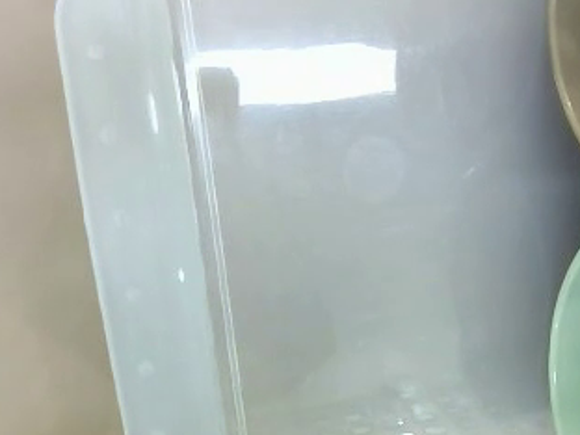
[request] Taking depth into account, what's the distance between the surface at (499, 114) and the surface at (26, 391)?
[reply] About 6.3 in, straight-line.
[request] How far off is the surface at (458, 322) from whoever took this picture?
[reply] 7.9 in from the camera.
[request] Can you see whether the surface at (26, 391) or the surface at (108, 52) is farther from the camera?
[reply] The surface at (26, 391) is the more distant one.
[request] Compare the surface at (207, 149) with the surface at (540, 309): which one is closer to the camera?
[reply] The surface at (207, 149) is nearer the lens.
